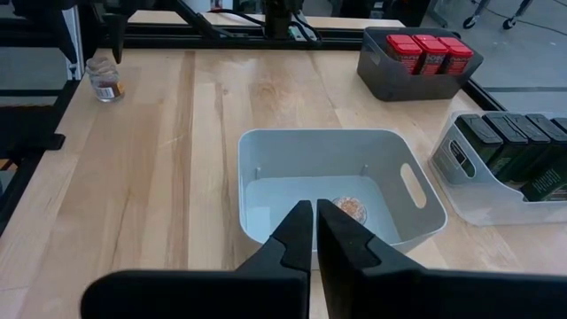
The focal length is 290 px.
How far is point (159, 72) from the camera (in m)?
0.52
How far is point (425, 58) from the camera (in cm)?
50.7
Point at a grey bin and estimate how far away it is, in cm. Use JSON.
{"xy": [299, 164], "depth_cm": 37.4}
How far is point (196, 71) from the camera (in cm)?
53.1
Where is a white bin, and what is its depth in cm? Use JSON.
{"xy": [489, 204], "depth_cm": 33.3}
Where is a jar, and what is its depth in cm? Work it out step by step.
Location: (101, 67)
Edge pixels: (91, 84), (118, 74)
Size in pixels = sqrt((118 - 91)**2 + (84 - 74)**2) = 29 px
True size ~ 4.1 cm
Depth = focal length * true size / size in pixels = 290 * 4.1 / 29 = 41.0 cm
